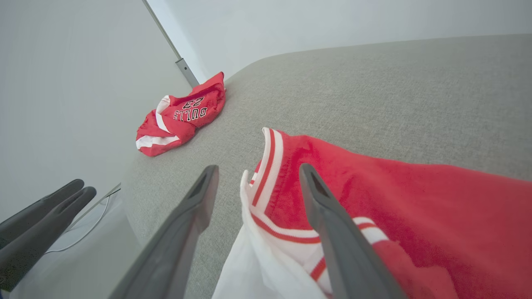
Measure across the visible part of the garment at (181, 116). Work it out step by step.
Real span: about 19.2 cm
Endpoints: (136, 136), (225, 98)
Span in the image = sqrt((225 - 136)^2 + (136 - 98)^2) = 97 px
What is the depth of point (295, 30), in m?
0.580
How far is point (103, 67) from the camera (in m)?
0.800
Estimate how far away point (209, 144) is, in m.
0.299
